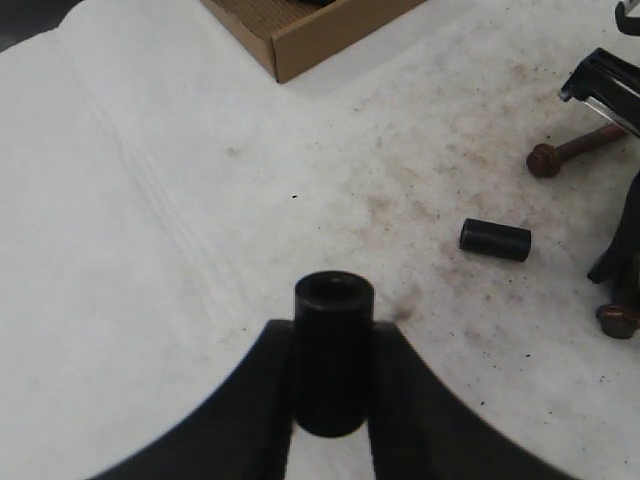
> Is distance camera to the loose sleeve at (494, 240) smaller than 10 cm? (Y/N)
N
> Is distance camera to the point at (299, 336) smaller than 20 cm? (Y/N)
Y
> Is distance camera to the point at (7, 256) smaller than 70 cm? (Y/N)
Y
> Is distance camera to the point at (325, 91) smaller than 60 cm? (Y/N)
Y
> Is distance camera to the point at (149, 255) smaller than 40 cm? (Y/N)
Y
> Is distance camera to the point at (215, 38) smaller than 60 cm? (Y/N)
Y
